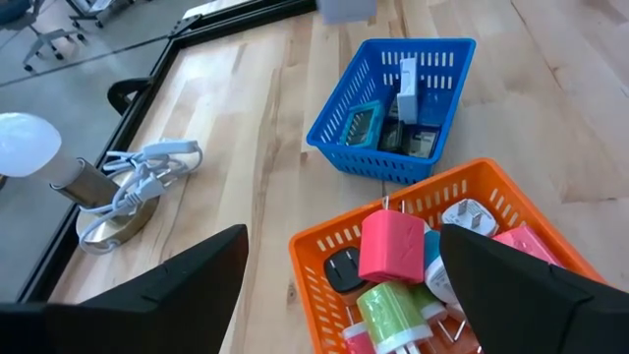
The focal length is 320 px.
**Say the depth of the orange tray @ (324, 247). Use centimeters. Leave out the unit.**
23.2

**Give me the depth of the blue tray @ (344, 151). Use centimeters. Leave out the unit.**
27.2

**Teleop here, how wide is the pink block @ (390, 247) so I can set the jaws (centimeters)? Leave out the unit.**
3.8

**What distance separates the pink block @ (390, 247) from the camera (centimeters)? Leave out the unit.**
18.4

